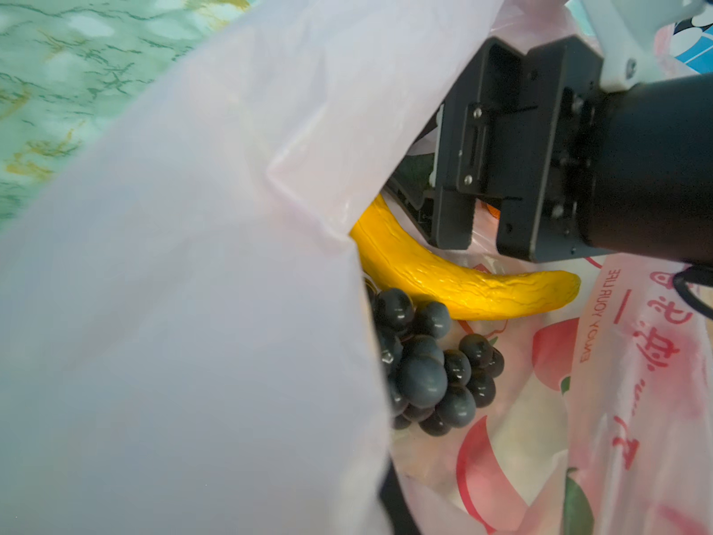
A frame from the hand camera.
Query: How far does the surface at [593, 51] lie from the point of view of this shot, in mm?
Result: ~88 mm
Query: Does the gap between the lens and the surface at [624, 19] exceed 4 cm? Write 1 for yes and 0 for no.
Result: 1
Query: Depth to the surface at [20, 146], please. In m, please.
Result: ~0.129 m
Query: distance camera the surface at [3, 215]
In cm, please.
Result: ~12.3 cm
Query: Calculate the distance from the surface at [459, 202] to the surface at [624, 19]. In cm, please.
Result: ~7.2 cm
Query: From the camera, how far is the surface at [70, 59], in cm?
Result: ~14.1 cm
